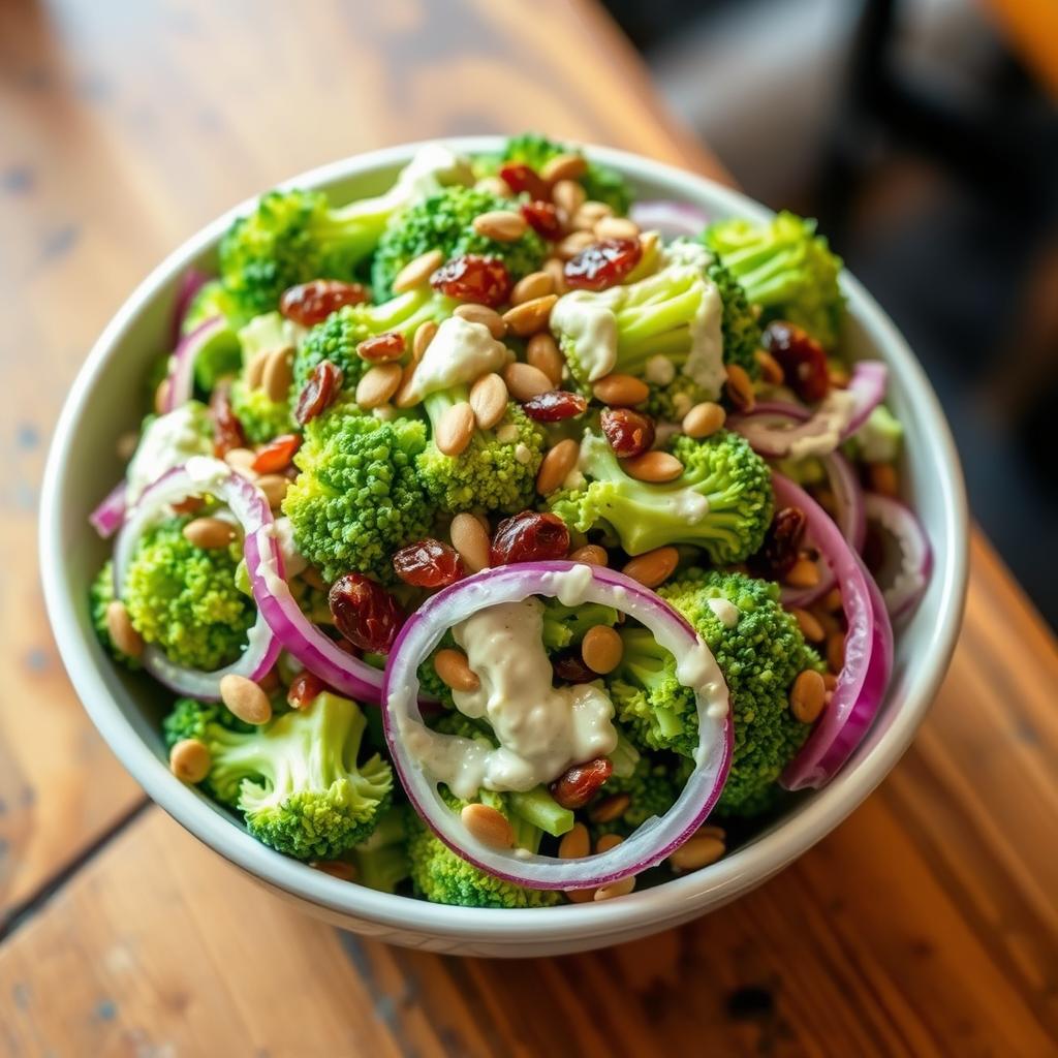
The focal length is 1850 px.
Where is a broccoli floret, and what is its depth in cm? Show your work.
Location: (749, 676)
Edge pixels: (730, 574), (766, 803)
Apparent size = √((766 - 730)² + (803 - 574)²) = 232 px
Real size ≈ 4.6 cm
Distance = focal length × real size / apparent size = 1850 × 4.6 / 232 = 36.7 cm
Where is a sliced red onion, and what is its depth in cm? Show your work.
Location: (567, 590)
Edge pixels: (411, 616), (704, 819)
Apparent size = √((704 - 411)² + (819 - 616)²) = 356 px
Real size ≈ 7.0 cm
Distance = focal length × real size / apparent size = 1850 × 7.0 / 356 = 36.4 cm
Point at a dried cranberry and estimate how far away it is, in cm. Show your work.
Location: (318, 300)
Edge pixels: (279, 309), (366, 289)
Apparent size = √((366 - 279)² + (309 - 289)²) = 89 px
Real size ≈ 1.9 cm
Distance = focal length × real size / apparent size = 1850 × 1.9 / 89 = 39.5 cm
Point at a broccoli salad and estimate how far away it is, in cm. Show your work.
Location: (509, 528)
Edge pixels: (102, 566), (909, 516)
Apparent size = √((909 - 102)² + (566 - 516)²) = 809 px
Real size ≈ 16.6 cm
Distance = focal length × real size / apparent size = 1850 × 16.6 / 809 = 38.0 cm
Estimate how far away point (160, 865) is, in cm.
42.6
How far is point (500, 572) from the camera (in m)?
0.357
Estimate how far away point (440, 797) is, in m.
0.368
